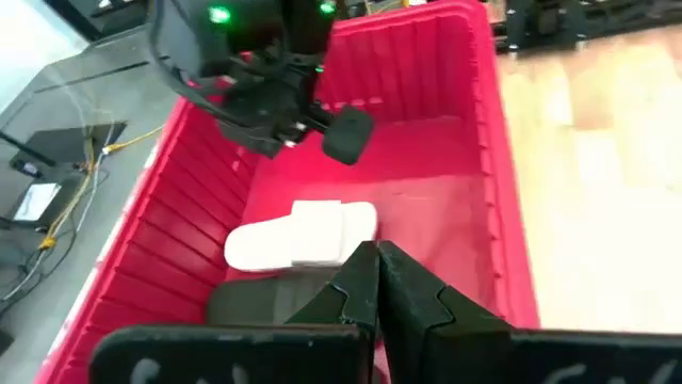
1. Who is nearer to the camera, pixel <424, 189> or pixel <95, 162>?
pixel <424, 189>
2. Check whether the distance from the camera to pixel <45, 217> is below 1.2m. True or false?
false
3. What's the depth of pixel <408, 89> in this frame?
0.57m
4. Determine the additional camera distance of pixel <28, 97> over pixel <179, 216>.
3.85m
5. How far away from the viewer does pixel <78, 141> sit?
3.26m
